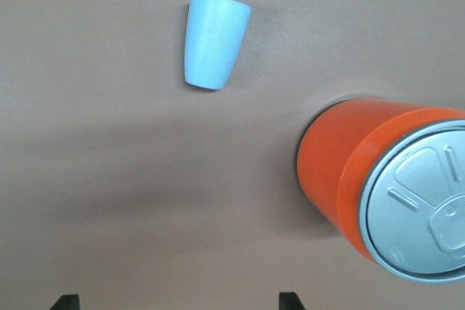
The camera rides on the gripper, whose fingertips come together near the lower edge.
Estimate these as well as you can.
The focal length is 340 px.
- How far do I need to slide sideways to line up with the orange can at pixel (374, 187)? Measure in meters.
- 0.174 meters to the right.
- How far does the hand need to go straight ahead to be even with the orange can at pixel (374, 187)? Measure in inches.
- 6.1 inches.
